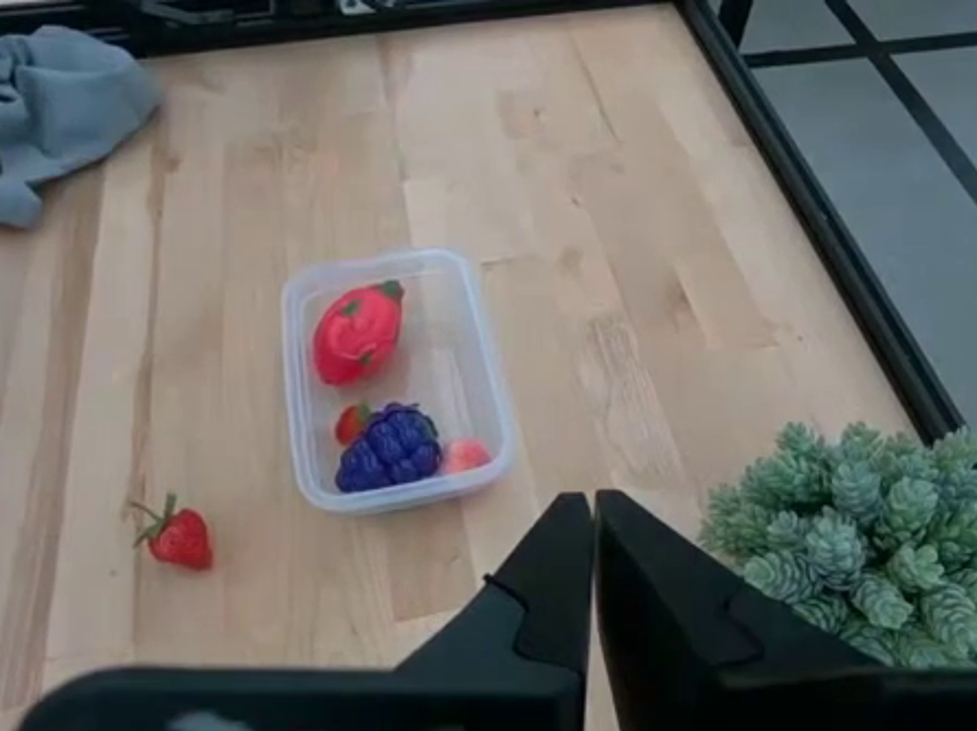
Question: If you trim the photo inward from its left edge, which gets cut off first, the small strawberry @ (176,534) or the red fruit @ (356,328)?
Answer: The small strawberry.

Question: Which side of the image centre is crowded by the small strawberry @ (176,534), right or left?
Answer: Left.

